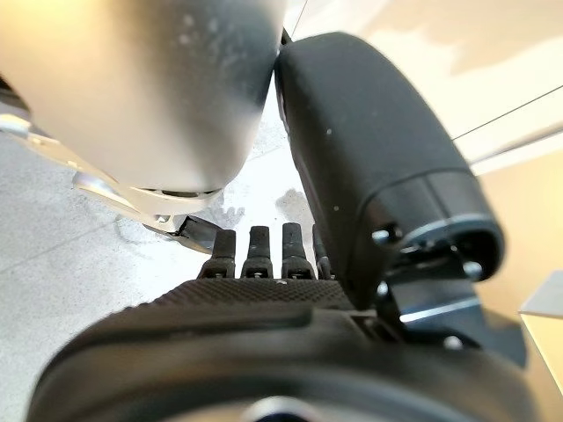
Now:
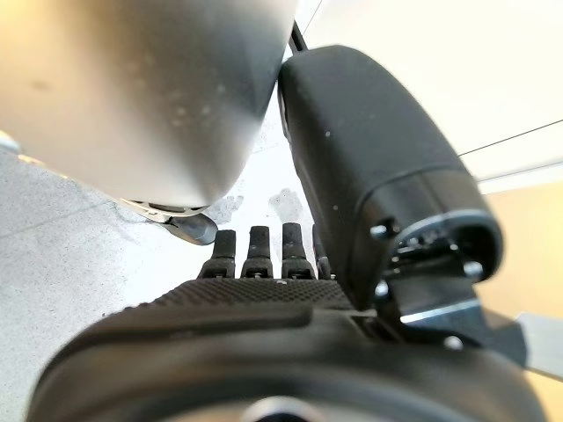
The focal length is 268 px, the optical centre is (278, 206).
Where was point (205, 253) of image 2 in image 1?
hidden
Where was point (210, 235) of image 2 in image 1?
hidden
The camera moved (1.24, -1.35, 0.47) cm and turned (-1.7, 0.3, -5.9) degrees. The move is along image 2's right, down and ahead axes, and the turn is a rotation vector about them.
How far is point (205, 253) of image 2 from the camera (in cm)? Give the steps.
In image 1: hidden, so can't triangulate
Depth by eye ≈ 61.0 cm
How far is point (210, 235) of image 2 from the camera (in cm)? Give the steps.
In image 1: hidden, so can't triangulate
Depth by eye ≈ 56.1 cm
